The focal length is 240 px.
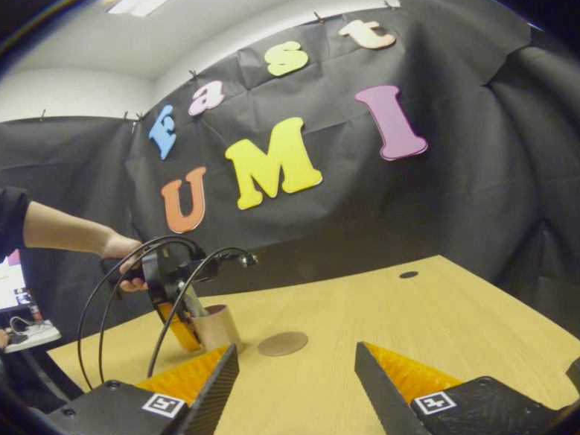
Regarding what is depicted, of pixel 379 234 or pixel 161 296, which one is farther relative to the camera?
pixel 379 234

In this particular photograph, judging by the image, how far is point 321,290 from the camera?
0.67 m

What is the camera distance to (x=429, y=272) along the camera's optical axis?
519mm

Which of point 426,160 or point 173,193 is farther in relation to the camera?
point 173,193

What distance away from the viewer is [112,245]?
34.5 centimetres

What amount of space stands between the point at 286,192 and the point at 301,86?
50.8 cm

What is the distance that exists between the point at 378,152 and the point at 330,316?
0.55m

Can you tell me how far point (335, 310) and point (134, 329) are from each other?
70.4cm

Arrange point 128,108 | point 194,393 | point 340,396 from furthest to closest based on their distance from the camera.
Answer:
point 128,108, point 340,396, point 194,393

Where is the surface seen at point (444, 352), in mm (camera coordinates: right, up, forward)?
(186, -177, 195)

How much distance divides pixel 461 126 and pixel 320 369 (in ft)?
2.65

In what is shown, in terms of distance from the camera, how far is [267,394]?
0.21m

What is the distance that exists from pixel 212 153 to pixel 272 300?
76.5 cm

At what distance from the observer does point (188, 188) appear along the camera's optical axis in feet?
3.50

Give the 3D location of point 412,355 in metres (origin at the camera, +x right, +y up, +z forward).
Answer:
(0.151, -0.188, 0.218)

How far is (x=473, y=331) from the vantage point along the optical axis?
0.680 feet

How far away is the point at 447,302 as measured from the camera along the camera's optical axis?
32.3 centimetres

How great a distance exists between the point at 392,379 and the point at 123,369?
52.9cm

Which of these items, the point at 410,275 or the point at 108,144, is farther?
the point at 108,144

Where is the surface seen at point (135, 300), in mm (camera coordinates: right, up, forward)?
(-892, -506, 1074)

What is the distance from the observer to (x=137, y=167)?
1.32m

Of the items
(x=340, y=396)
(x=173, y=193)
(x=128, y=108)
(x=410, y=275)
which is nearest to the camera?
(x=340, y=396)

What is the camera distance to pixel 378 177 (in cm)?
68.6
